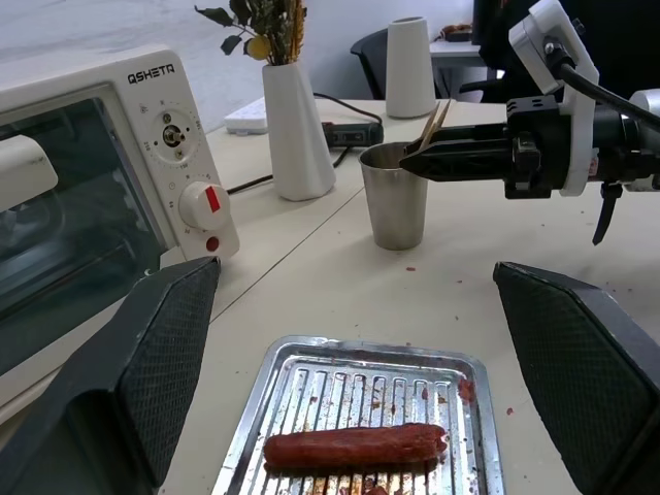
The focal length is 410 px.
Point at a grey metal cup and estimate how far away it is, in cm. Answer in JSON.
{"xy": [395, 191], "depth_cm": 35.1}
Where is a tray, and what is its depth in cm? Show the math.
Position in the image: (317, 384)
Edges: (242, 416), (492, 416)
Apparent span = 492 - 242 = 250 px
Real span ≈ 14.5 cm
Depth = focal length · real span / apparent span = 410 · 14.5 / 250 = 23.8 cm
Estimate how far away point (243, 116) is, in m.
0.777
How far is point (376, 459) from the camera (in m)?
0.211
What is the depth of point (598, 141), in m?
0.252
